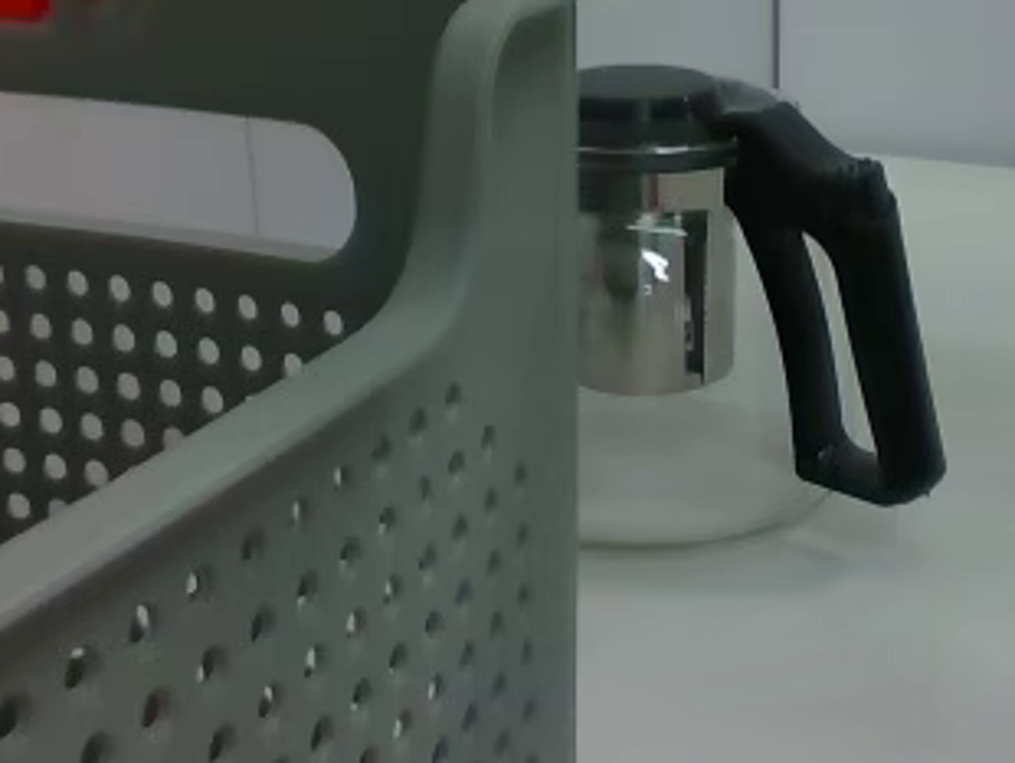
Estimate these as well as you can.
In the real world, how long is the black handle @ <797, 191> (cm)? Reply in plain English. Around 10.7cm, longest side.
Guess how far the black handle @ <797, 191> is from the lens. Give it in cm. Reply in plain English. The camera is 50.2cm from the black handle @ <797, 191>.
